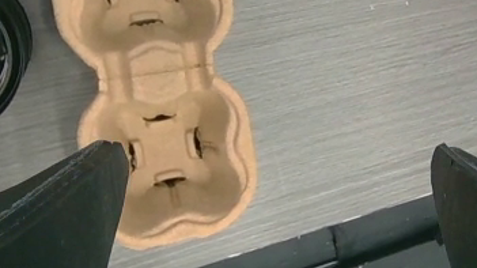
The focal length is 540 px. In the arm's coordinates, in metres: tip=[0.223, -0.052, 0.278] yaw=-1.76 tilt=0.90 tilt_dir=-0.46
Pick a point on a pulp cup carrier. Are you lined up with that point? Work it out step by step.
Pulp cup carrier: at (152, 70)
Spot straight below the gripper: (178, 107)
Error right in the image ~ -0.018 m
Error up in the image ~ 0.024 m
Image right, in the arm's axes = (cos(yaw), sin(yaw)) = (cos(-1.76), sin(-1.76)) = (-0.188, -0.982)
Image up, in the arm's axes = (-sin(yaw), cos(yaw)) = (0.982, -0.188)
Move = error right * image right + error up * image up = -0.018 * (-0.188, -0.982) + 0.024 * (0.982, -0.188) = (0.027, 0.013) m
Goal = tip + move = (0.223, -0.052) + (0.027, 0.013) = (0.250, -0.039) m
Length of the move = sqrt(0.027**2 + 0.013**2) = 0.030 m
Lined up (within 0.02 m)? 0.030 >= 0.02, so no
